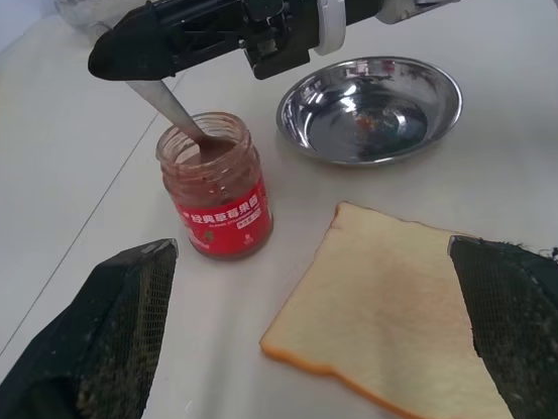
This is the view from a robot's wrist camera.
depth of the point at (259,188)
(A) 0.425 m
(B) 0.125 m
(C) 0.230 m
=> C
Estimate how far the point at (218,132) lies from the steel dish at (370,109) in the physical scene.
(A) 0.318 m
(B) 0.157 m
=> B
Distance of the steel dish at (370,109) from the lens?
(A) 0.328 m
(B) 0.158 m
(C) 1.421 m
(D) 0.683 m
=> A
